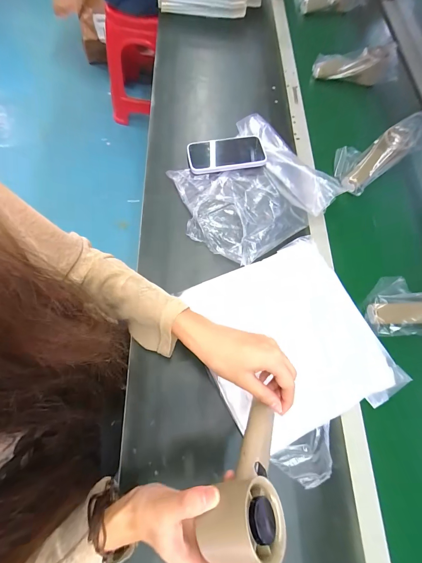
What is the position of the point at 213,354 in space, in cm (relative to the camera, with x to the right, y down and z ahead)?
(0.3, 8.1, 30.3)

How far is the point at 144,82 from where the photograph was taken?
5.479ft

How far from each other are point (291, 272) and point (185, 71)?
50.2cm

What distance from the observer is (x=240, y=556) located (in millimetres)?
214

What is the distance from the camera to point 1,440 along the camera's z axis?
21.1 cm

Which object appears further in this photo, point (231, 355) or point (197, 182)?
point (197, 182)

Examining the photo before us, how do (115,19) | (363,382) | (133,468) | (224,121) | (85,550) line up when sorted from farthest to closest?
(115,19), (224,121), (363,382), (133,468), (85,550)

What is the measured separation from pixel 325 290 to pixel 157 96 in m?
0.538

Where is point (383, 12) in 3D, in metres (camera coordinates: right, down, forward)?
(0.494, -0.772, 0.785)

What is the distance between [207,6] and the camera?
674 millimetres

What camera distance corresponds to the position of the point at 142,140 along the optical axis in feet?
5.044

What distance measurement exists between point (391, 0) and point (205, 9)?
57.6 cm

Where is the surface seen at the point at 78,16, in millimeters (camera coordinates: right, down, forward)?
(-701, -1405, 1451)

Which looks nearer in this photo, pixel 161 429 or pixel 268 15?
pixel 161 429

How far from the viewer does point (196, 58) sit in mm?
632

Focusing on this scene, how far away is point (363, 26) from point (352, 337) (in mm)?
963

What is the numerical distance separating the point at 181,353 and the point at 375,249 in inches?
19.67

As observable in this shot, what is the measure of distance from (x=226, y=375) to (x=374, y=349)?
0.807 feet

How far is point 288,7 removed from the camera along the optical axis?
799 mm

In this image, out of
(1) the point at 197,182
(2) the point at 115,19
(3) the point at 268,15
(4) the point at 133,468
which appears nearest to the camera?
(4) the point at 133,468

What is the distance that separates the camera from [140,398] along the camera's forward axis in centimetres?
39.4

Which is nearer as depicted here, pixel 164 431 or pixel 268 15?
pixel 164 431

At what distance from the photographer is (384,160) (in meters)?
0.511
